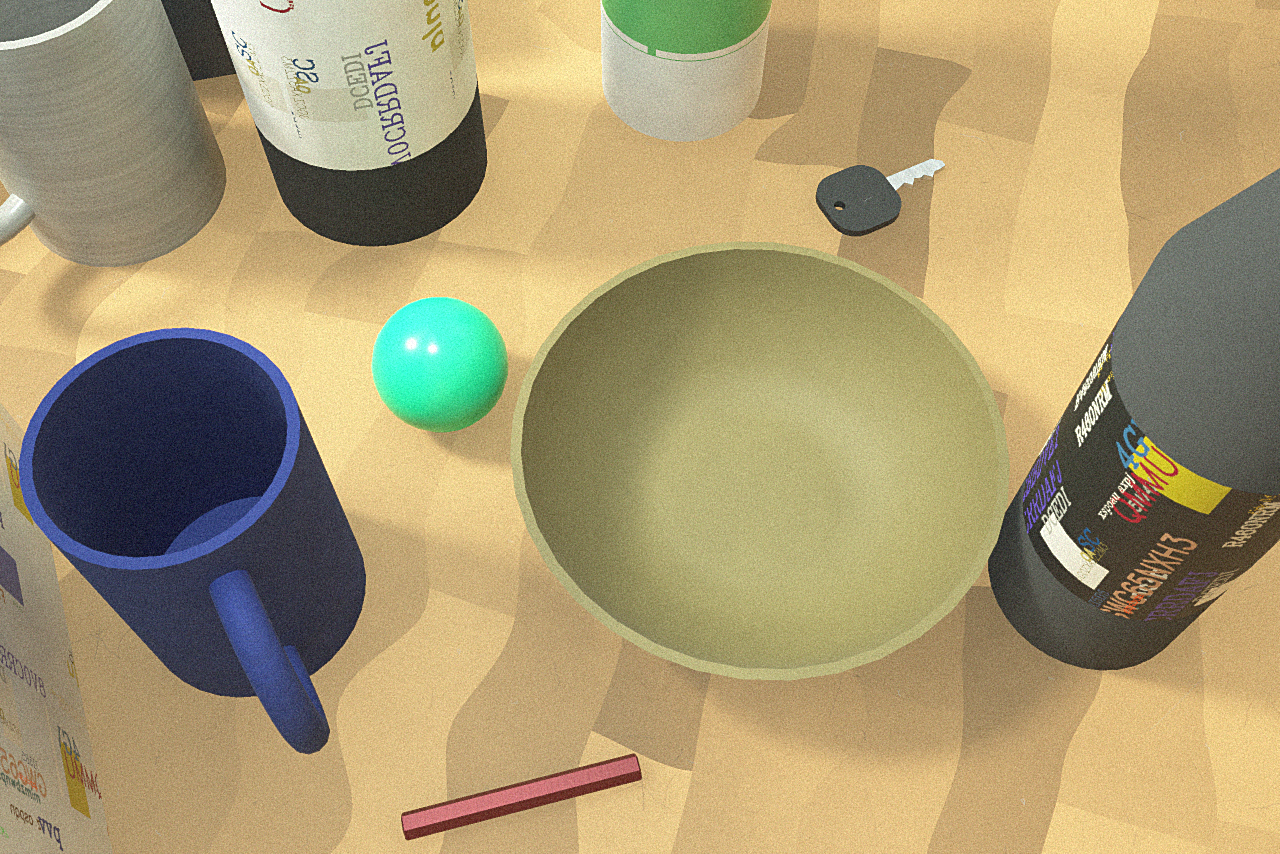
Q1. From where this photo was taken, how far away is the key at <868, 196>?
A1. The camera is 46.3 centimeters from the key at <868, 196>.

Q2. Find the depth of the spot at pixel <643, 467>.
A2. Looks like 40.7 centimeters.

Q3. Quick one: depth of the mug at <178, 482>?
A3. Somewhere near 37.8 centimeters.

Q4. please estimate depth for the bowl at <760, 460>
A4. The depth is 40.9 centimeters.

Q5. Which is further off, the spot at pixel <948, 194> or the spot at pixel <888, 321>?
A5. Looks like the spot at pixel <948, 194>.

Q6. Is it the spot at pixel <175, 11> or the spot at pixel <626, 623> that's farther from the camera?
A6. The spot at pixel <175, 11> lies farther out.

